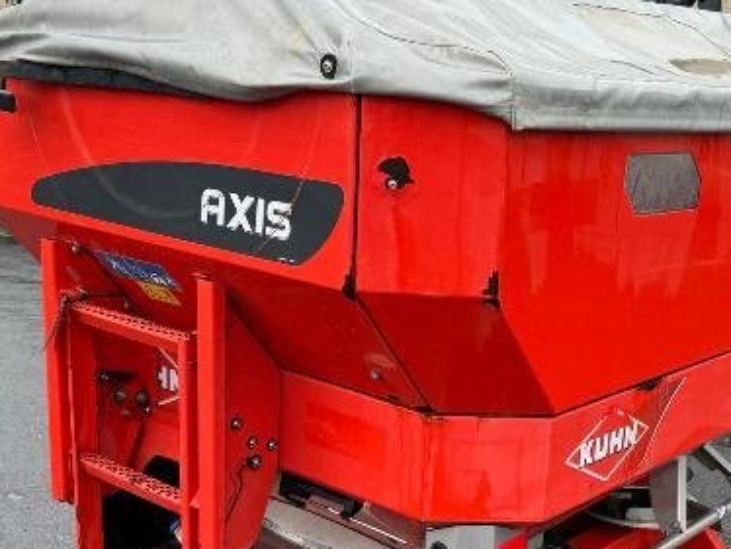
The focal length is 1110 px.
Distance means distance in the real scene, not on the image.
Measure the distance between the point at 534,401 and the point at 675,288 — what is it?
53 cm

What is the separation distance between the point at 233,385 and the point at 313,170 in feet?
2.14

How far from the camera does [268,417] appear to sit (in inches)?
104

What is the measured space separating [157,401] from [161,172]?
76 centimetres

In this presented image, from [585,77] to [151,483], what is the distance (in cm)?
141

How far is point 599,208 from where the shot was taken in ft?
7.32

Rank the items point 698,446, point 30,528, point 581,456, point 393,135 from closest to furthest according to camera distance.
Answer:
point 393,135 < point 581,456 < point 698,446 < point 30,528

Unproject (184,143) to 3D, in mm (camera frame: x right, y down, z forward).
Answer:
(-377, -273, 2446)

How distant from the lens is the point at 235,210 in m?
2.32

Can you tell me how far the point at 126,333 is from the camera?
2.70 meters

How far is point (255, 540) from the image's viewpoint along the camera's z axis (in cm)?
271

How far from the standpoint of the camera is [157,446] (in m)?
3.05

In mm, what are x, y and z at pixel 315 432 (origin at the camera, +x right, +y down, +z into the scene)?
(-115, 369, 2589)

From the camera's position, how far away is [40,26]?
294cm

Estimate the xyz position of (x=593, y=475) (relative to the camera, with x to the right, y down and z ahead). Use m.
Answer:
(0.52, 0.46, 2.49)

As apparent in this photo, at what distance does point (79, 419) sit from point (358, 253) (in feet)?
3.89

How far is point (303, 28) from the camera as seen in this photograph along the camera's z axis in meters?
2.28

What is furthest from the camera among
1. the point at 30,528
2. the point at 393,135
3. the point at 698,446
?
the point at 30,528

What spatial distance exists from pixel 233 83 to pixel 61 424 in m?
1.14

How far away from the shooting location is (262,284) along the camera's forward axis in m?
2.31

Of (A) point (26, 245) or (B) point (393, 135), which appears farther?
(A) point (26, 245)

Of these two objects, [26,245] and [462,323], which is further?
[26,245]

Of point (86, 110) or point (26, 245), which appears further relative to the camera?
point (26, 245)
